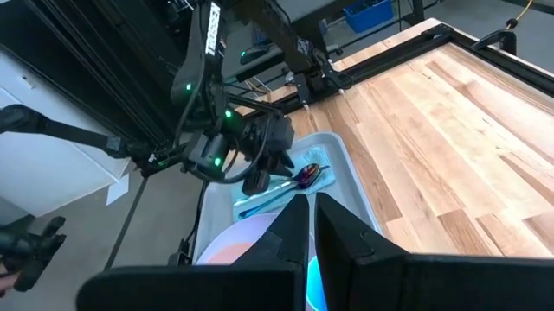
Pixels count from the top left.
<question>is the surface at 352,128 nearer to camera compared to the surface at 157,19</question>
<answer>yes</answer>
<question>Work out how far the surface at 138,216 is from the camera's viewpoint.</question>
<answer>2.31 m</answer>
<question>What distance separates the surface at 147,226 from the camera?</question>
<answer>2.14 m</answer>
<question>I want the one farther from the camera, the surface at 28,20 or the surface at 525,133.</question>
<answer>the surface at 28,20</answer>
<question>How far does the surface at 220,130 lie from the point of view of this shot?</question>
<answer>0.44 m</answer>
